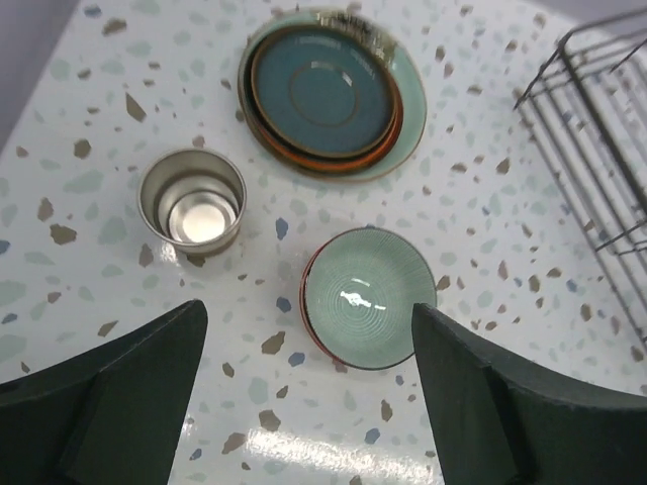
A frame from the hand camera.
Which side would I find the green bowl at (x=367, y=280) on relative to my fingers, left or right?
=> right
